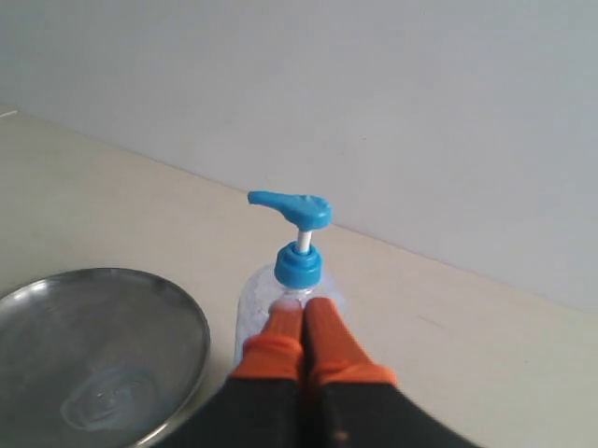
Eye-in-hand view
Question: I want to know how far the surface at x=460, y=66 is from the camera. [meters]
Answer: roughly 0.58 m

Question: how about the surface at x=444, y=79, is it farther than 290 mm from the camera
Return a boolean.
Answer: true

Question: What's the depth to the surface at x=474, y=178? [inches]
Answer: roughly 25 in

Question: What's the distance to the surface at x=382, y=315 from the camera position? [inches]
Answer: roughly 24 in

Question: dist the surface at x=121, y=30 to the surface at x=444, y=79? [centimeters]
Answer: roughly 54 cm

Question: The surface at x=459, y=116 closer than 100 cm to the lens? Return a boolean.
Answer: true

